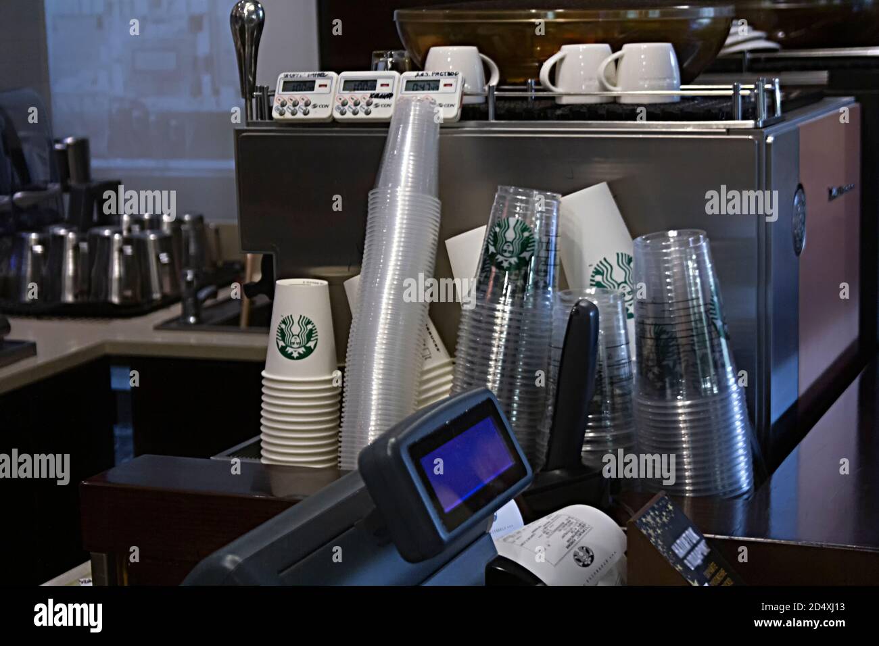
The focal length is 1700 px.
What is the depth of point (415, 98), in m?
1.843
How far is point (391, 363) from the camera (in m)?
1.771
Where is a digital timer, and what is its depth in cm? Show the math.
Location: (366, 96)
Opposite edges: (333, 107), (398, 85)
Apparent size = √((398 − 333)² + (107 − 85)²) = 69 px
Real size ≈ 7.6 cm
Distance from the camera = focal length × real size ÷ apparent size = 1700 × 7.6 ÷ 69 = 187.2 cm
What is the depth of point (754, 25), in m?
2.494
